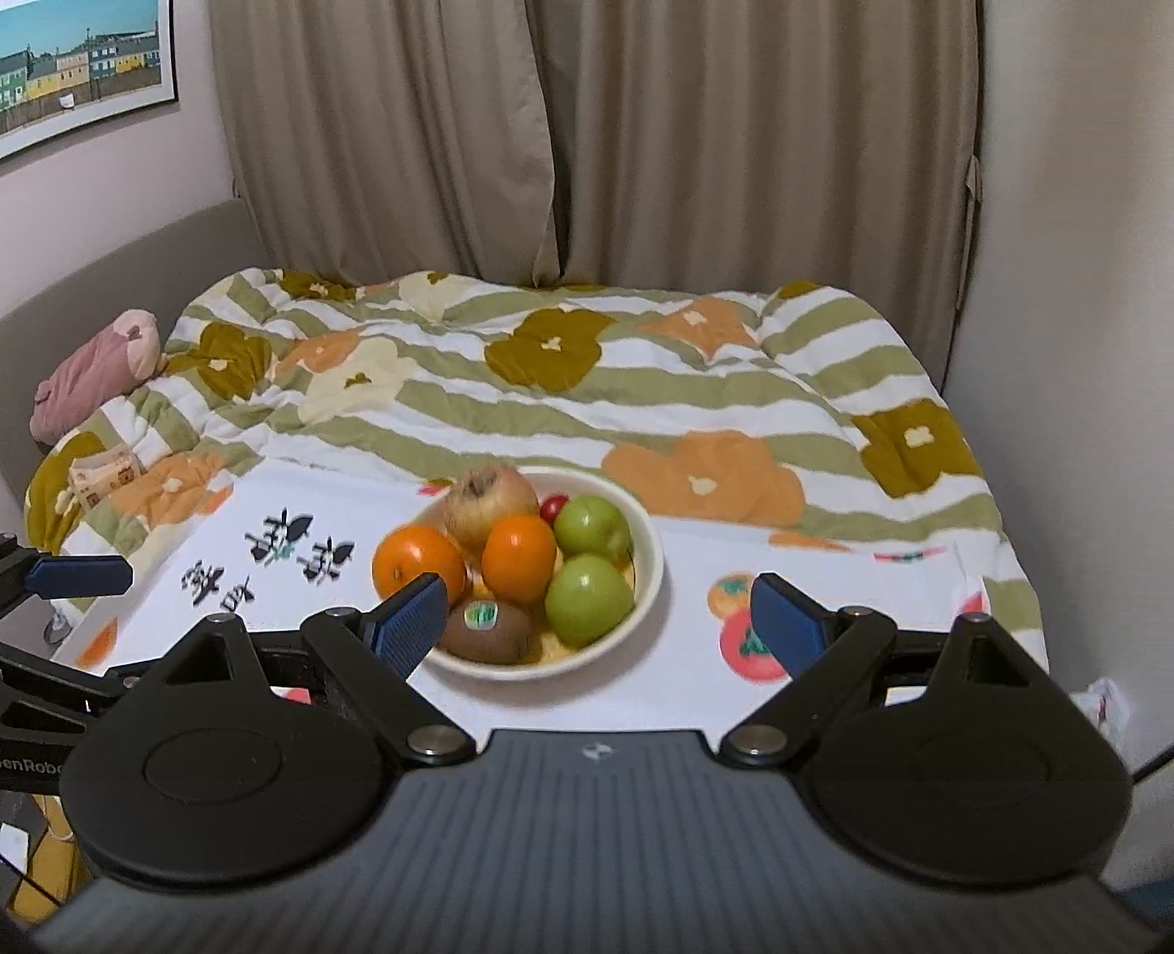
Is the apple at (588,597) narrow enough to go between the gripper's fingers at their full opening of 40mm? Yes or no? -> no
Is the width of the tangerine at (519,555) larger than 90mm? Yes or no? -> no
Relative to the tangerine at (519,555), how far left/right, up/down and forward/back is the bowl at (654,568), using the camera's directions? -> right 87mm / down 15mm / forward 33mm
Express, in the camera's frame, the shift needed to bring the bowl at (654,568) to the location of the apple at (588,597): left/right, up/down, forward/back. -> left 44mm / down 10mm / back 37mm
